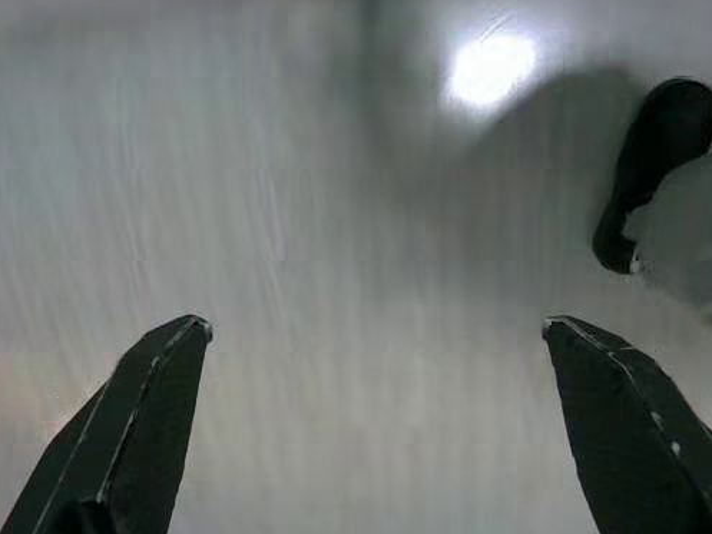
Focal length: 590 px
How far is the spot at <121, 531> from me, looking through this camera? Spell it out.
Seven centimetres.

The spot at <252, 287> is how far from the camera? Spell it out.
Sixty-seven centimetres.

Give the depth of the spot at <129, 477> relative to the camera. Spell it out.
Seven centimetres.

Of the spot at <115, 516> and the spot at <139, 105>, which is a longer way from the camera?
The spot at <139, 105>.

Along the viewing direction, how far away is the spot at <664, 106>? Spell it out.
Fifty-three centimetres.

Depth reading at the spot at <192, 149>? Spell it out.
Sixty-one centimetres.

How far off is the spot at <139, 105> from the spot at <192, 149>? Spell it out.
Seven centimetres.

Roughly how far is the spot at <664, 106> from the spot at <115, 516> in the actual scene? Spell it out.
Fifty-eight centimetres.

